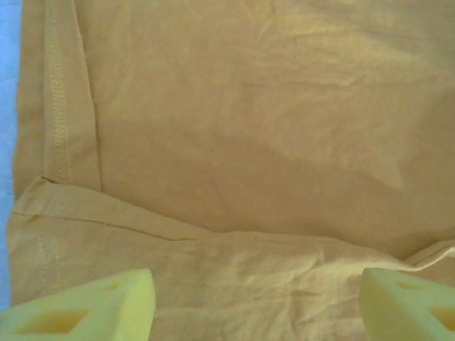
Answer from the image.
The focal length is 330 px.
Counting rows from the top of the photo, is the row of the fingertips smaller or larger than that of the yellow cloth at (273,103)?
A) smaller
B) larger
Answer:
B) larger
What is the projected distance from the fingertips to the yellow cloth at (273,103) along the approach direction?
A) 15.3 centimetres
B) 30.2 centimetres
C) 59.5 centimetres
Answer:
A) 15.3 centimetres
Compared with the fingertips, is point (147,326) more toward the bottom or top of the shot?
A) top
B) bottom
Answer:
B) bottom
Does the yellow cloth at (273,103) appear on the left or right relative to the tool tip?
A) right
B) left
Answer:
A) right
